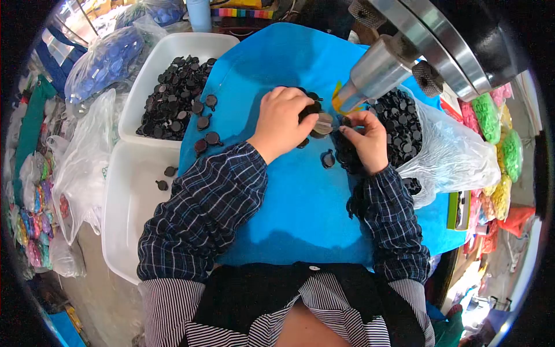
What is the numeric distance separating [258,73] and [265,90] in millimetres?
42

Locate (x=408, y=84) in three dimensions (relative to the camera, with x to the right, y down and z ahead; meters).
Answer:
(0.392, -0.270, 0.361)

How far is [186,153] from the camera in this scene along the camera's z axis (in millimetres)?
299

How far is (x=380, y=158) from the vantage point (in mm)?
267

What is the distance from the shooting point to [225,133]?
314mm

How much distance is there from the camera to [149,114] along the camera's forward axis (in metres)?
0.341

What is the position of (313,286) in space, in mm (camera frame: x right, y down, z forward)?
(52, 153, 207)

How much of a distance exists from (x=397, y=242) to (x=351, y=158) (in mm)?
194

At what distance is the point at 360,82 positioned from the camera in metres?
0.159

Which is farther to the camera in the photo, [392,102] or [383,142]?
[392,102]

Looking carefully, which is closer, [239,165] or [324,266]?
[239,165]

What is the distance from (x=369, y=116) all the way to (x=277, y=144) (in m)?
0.174

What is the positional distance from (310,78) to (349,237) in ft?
1.092

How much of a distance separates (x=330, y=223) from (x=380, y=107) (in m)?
0.306

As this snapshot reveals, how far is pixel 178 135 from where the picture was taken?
1.139ft

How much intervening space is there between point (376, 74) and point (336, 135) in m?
0.203

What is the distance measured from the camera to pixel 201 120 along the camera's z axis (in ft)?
1.009

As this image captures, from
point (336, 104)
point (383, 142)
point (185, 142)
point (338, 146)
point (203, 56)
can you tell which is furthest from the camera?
point (203, 56)

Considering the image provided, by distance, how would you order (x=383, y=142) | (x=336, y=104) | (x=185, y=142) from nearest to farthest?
1. (x=336, y=104)
2. (x=383, y=142)
3. (x=185, y=142)

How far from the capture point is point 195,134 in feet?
0.992

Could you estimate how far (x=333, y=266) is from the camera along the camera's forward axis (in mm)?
279

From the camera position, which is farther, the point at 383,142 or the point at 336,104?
the point at 383,142

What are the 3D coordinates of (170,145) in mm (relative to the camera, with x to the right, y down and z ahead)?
(-242, -70, 349)
